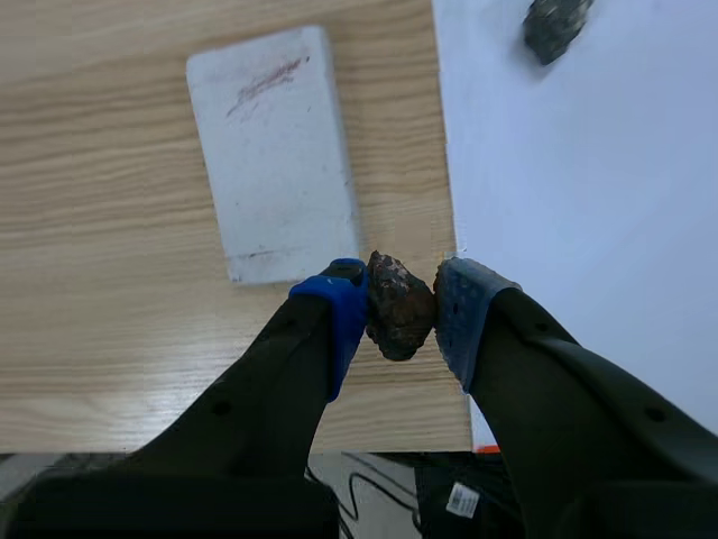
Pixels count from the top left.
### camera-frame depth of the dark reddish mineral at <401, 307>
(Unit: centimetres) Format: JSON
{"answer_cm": 13.5}

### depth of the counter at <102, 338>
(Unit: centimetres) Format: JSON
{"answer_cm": 23.6}

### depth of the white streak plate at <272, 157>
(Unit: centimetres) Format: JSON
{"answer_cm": 18.5}

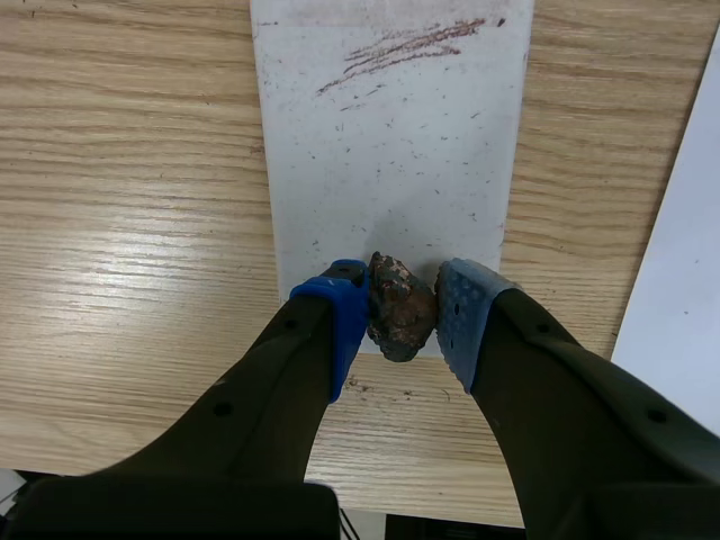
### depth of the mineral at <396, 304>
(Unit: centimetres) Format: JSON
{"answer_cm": 12.9}

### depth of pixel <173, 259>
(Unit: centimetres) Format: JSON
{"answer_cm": 14.0}

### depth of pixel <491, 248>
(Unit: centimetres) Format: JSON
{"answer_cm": 11.4}

